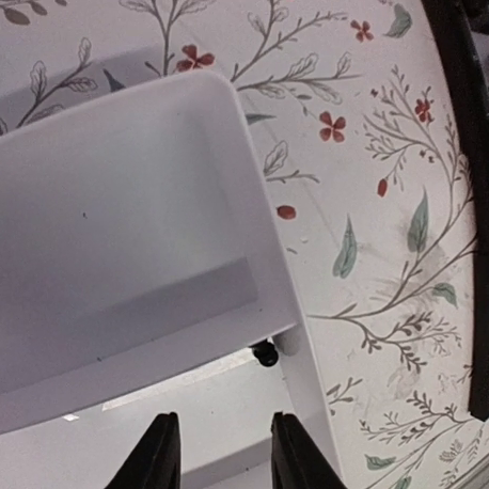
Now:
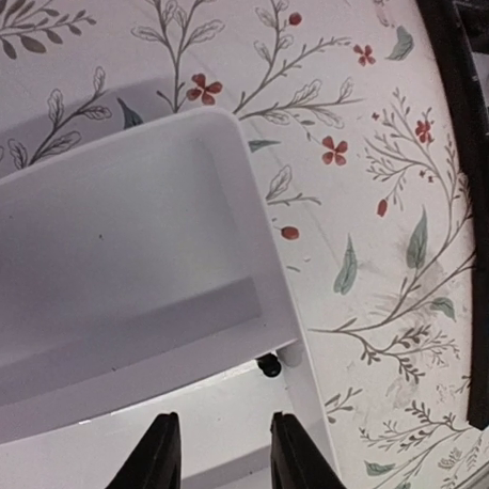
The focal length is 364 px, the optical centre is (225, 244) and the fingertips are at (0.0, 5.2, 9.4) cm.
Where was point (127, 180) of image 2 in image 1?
[113, 155]
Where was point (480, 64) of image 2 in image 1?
[480, 44]
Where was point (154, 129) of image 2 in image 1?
[140, 95]
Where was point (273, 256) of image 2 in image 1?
[269, 233]
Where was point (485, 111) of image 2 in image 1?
[485, 91]
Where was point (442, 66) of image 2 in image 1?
[441, 46]
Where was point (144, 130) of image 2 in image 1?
[130, 95]
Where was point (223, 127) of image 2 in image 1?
[215, 97]
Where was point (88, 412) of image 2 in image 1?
[71, 406]
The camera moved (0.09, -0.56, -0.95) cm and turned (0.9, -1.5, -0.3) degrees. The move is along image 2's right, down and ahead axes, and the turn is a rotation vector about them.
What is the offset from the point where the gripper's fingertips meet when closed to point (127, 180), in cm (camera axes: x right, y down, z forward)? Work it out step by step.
Same point in image 1: (113, 155)
Lens distortion: too large to triangulate
Depth by eye ≈ 13.3 cm
Right of the camera = (x − centre x) × depth / focal length = (127 − 225) × 13.3 / 364 = -3.6 cm
Down from the camera = (y − centre y) × depth / focal length = (180 − 244) × 13.3 / 364 = -2.3 cm
From the fingertips = (right, down, depth) − fingertips = (-3.6, -2.3, 13.3) − (0.0, 5.2, 9.4) = (-3.6, -7.5, 3.9) cm
Would closing now pinch that exact spot? no
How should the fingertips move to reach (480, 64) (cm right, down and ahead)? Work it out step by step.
Same point in image 1: (480, 44)
Lens distortion: too large to triangulate
Depth by eye ≈ 15.1 cm
Right of the camera ≈ 14.2 cm
Down from the camera ≈ -10.0 cm
From the fingertips = (right, down, depth) − fingertips = (14.2, -10.0, 15.1) − (0.0, 5.2, 9.4) = (14.2, -15.2, 5.7) cm
Would closing now pinch that exact spot? no
